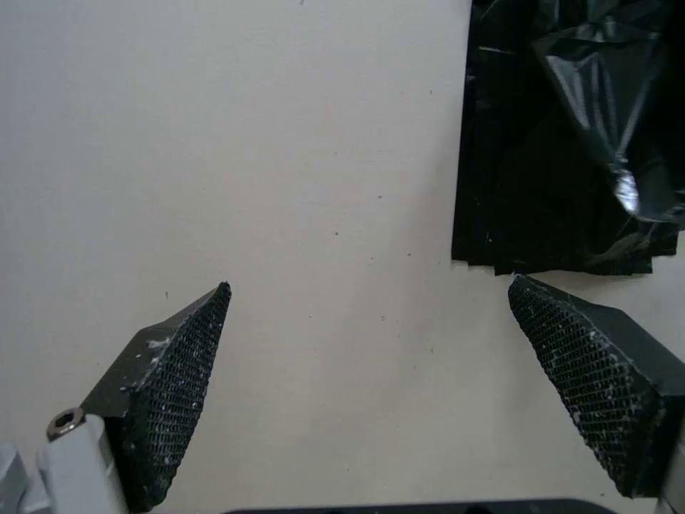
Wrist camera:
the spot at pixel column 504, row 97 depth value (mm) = 457
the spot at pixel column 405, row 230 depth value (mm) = 506
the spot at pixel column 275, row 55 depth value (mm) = 474
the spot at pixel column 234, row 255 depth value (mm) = 523
